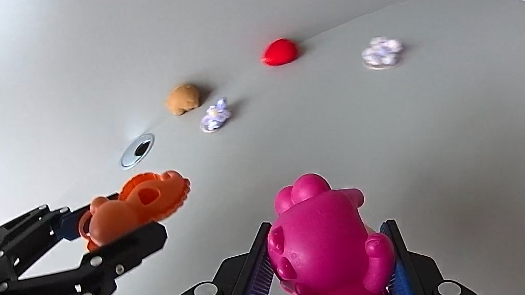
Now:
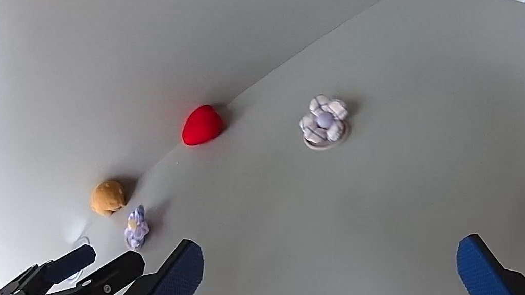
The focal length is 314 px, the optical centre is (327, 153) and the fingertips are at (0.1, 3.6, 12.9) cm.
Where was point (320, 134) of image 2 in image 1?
[378, 59]
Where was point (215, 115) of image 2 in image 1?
[291, 46]
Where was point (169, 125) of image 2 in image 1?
[252, 50]
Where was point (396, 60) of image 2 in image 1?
[435, 26]
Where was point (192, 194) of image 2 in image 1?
[271, 94]
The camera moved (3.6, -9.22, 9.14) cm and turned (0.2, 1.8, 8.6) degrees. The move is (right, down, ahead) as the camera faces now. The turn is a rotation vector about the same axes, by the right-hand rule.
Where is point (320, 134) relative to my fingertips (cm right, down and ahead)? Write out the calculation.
Match in image 1: (378, 59)
Lens distortion: too large to triangulate
Depth ~ 23.8 cm
Right of the camera = (x - centre x) * depth / focal length = (320 - 327) * 23.8 / 314 = -0.5 cm
Down from the camera = (y - centre y) * depth / focal length = (134 - 153) * 23.8 / 314 = -1.4 cm
From the fingertips = (right, down, depth) - fingertips = (-0.5, -1.4, 23.8) - (0.1, 3.6, 12.9) = (-0.6, -5.0, 10.9) cm
Between the fingers? no
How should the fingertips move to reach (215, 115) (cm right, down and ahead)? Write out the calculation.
Match in image 1: (291, 46)
Lens distortion: too large to triangulate
Depth ~ 29.7 cm
Right of the camera ~ -11.2 cm
Down from the camera ~ -3.8 cm
From the fingertips = (right, down, depth) - fingertips = (-11.2, -3.8, 29.7) - (0.1, 3.6, 12.9) = (-11.3, -7.4, 16.8) cm
Between the fingers? no
